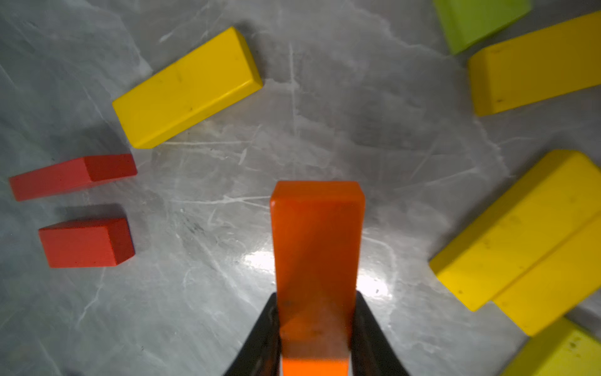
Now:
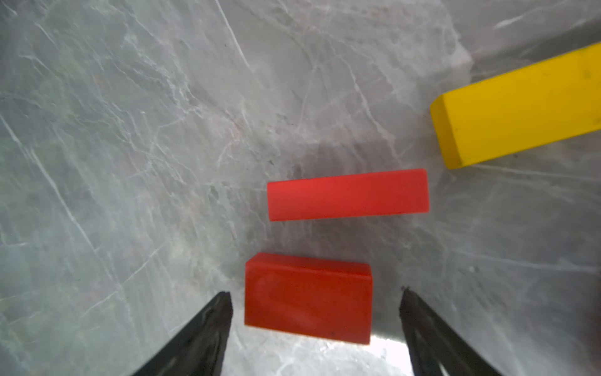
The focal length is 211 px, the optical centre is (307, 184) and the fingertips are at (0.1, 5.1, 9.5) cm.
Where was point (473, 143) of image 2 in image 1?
[136, 132]
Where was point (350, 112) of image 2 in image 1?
[90, 116]
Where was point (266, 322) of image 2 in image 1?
[59, 263]
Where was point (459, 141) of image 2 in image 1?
[127, 132]
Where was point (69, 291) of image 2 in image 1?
out of view
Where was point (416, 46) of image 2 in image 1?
[116, 61]
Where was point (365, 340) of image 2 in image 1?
[113, 263]
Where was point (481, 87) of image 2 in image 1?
[131, 94]
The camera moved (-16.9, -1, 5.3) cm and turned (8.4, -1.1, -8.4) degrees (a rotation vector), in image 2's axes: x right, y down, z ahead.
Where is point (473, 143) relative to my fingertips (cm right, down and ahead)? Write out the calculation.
Same point in image 1: (136, 132)
Lens distortion: small
Without the rotation = (136, 132) rotated by (-8.4, 1.1, 8.4) degrees = (155, 142)
Parallax in x = 155 − 473 = -318 px
Pixels from centre = 155 − 307 = -152 px
Depth = (focal length × move right − pixels from centre × move ahead) ÷ parallax = (211 × (-16.9) − (-152) × 5.3) ÷ (-318) = (-3565.9 − (-805.6)) ÷ (-318) = -2760.3 ÷ (-318) = 8.7 cm
Right of the camera = (x − centre x) × depth ÷ focal length = (473 − 307) × 8.7 ÷ 211 = 6.8 cm
Down from the camera = (y − centre y) × depth ÷ focal length = (143 − 184) × 8.7 ÷ 211 = -1.7 cm
From the fingertips = (right, down, depth) − fingertips = (6.8, -1.7, 8.7) − (0.1, 5.1, 9.5) = (6.7, -6.8, -0.8) cm
If I closed now, would that point be between the fingertips? no
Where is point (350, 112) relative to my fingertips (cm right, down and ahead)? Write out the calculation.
Same point in image 1: (90, 116)
Lens distortion: small
Without the rotation = (90, 116) rotated by (-8.4, 1.1, 8.4) degrees = (117, 121)
Parallax in x = 117 − 350 = -233 px
Pixels from centre = 117 − 307 = -190 px
Depth = (focal length × move right − pixels from centre × move ahead) ÷ parallax = (211 × (-16.9) − (-190) × 5.3) ÷ (-233) = (-3565.9 − (-1007)) ÷ (-233) = -2558.9 ÷ (-233) = 11.0 cm
Right of the camera ≈ 2.2 cm
Down from the camera ≈ -3.5 cm
From the fingertips = (right, down, depth) − fingertips = (2.2, -3.5, 11.0) − (0.1, 5.1, 9.5) = (2.1, -8.6, 1.5) cm
If I closed now, would that point be between the fingertips? no
